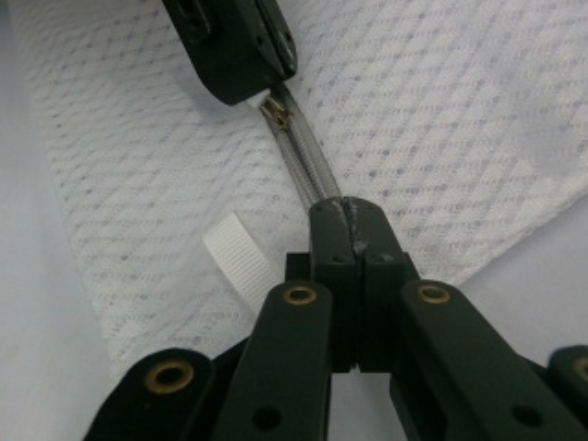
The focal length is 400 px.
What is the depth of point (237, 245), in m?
0.088
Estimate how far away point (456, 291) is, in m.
0.070
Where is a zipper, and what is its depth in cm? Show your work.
Position in the image: (304, 166)
Opposite edges: (281, 153), (314, 138)
Apparent size = √((314 - 281)² + (153 - 138)²) = 36 px
Real size ≈ 1.2 cm
Distance = focal length × real size / apparent size = 400 × 1.2 / 36 = 13.3 cm
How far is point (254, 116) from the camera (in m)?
0.135
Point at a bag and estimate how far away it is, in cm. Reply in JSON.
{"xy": [484, 111], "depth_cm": 12.4}
